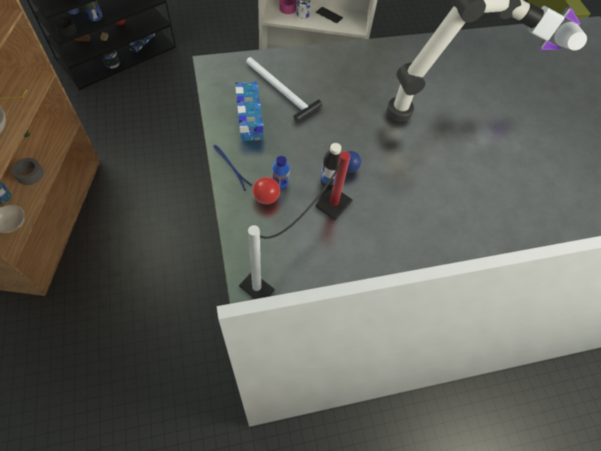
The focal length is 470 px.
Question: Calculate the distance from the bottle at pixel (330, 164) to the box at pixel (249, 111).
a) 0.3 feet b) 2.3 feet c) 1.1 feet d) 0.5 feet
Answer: c

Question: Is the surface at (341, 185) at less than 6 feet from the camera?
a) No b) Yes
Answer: b

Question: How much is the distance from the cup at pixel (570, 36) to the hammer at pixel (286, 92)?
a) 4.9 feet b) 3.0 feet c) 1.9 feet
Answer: b

